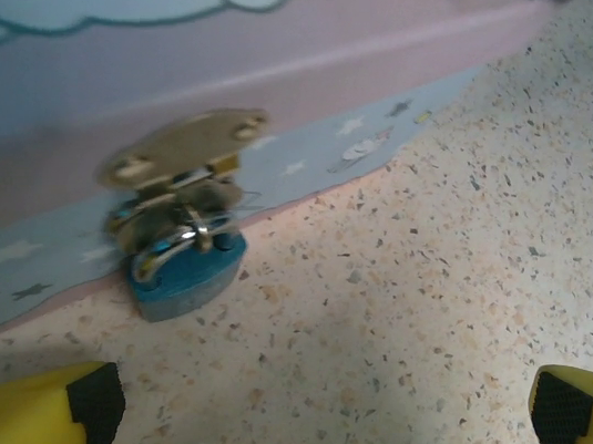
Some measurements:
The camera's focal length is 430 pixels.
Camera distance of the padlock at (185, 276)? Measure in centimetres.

8.8 cm

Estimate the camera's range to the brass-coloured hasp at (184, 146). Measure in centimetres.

5.5 cm

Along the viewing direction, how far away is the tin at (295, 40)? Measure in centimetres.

5.3 cm

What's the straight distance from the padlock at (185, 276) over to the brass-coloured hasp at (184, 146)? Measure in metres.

0.039 m

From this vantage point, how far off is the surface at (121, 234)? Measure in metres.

0.069 m

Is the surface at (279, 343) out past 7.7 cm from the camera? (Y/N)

Y

